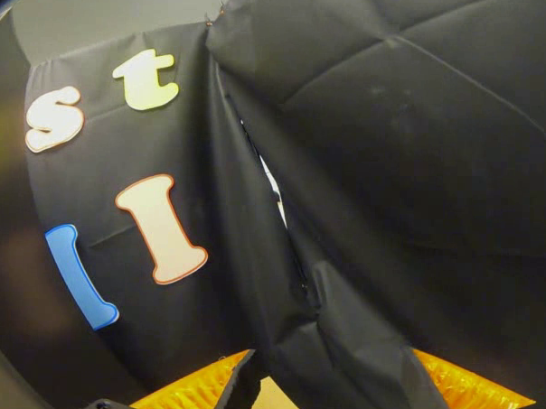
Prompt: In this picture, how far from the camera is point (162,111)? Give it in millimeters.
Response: 818mm

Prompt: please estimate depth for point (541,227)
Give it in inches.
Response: 9.5in

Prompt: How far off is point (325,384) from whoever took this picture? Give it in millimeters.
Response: 780mm

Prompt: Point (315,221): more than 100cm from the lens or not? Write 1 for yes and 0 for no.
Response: 0

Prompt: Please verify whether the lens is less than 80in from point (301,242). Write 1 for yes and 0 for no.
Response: 1

